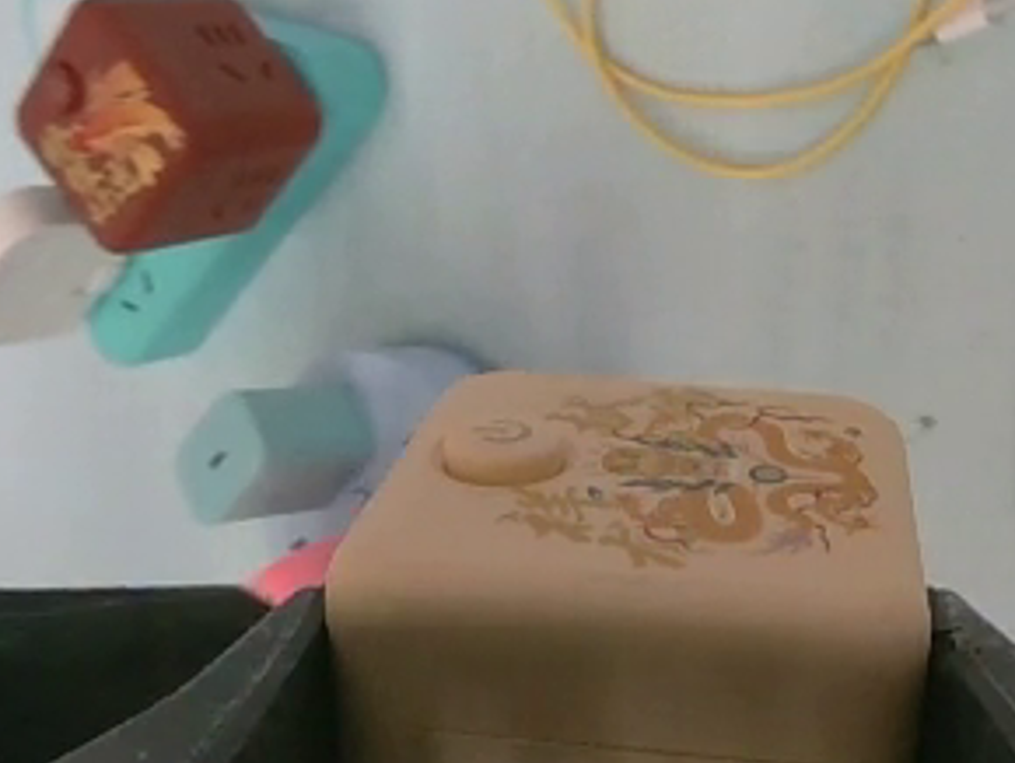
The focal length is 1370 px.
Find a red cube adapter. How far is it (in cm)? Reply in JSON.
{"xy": [145, 127], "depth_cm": 37.2}
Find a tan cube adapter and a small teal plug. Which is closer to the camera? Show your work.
Tan cube adapter: at (631, 673), depth ≈ 11.8 cm
Small teal plug: at (274, 456), depth ≈ 38.7 cm
Compare the depths: 11.8 < 38.7
Closer: tan cube adapter
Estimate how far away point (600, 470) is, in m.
0.14
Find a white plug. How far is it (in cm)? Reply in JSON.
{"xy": [12, 271], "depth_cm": 42.7}
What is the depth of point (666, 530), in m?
0.13
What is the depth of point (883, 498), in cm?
13.7
